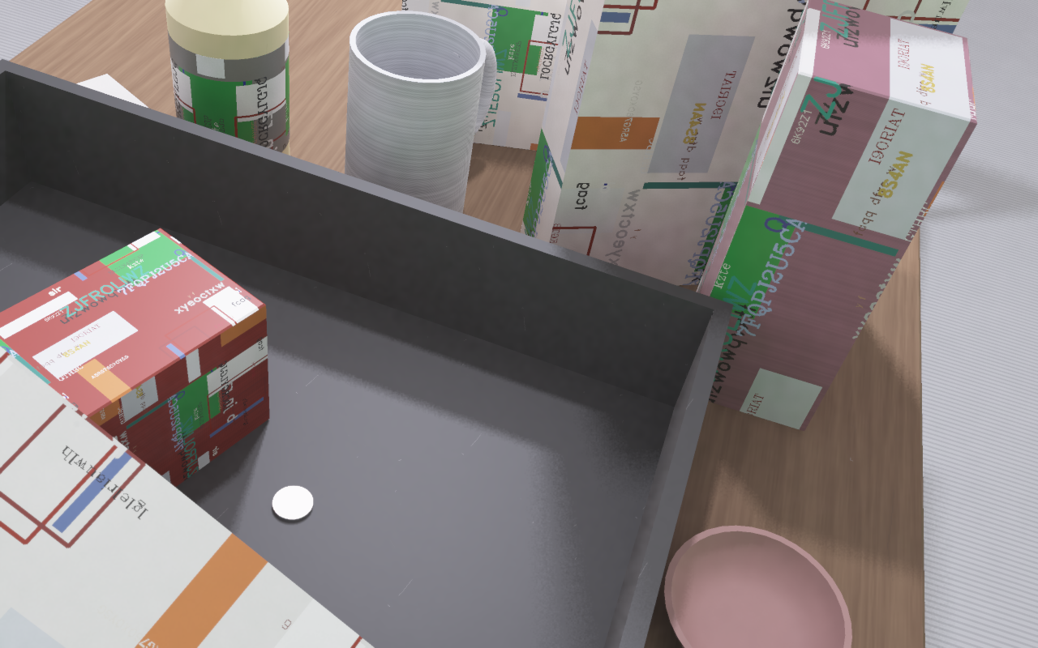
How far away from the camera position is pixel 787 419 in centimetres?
52.9

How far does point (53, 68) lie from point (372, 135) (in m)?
0.260

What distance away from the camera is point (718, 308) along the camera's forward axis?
1.566 ft

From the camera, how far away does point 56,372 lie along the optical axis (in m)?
0.384

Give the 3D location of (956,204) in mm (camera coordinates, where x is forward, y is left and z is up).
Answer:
(2020, -879, 240)

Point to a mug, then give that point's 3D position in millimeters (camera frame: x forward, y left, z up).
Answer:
(416, 114), at (529, 54, 110)

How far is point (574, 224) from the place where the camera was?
0.546 m

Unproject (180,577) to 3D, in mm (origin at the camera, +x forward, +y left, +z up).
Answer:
(268, 90, -68)

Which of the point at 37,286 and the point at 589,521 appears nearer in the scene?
the point at 589,521

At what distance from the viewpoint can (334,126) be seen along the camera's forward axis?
0.660 meters

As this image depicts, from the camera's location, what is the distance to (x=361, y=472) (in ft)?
1.533

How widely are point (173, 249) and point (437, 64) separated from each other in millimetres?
213

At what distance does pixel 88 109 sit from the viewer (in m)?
0.522

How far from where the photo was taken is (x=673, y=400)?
0.524 meters

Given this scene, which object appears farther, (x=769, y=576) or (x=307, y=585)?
(x=769, y=576)

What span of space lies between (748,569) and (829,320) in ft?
0.406

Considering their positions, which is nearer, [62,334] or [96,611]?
[96,611]

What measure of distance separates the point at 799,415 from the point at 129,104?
1.257 feet
